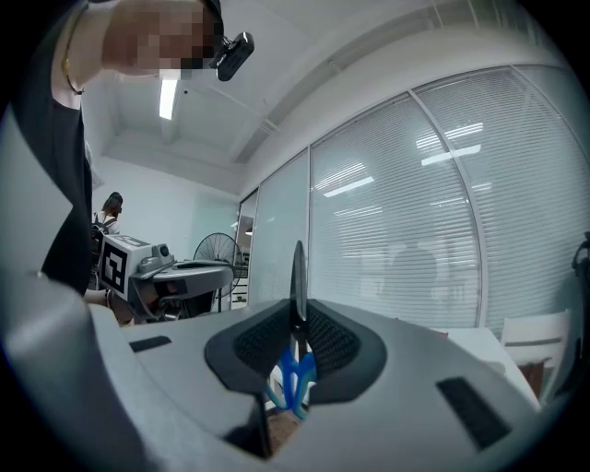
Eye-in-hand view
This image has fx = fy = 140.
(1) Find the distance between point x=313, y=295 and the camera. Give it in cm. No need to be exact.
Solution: About 104 centimeters
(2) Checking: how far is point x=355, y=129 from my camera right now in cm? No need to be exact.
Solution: About 100 centimeters
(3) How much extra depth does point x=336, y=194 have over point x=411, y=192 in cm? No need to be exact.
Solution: About 42 centimeters
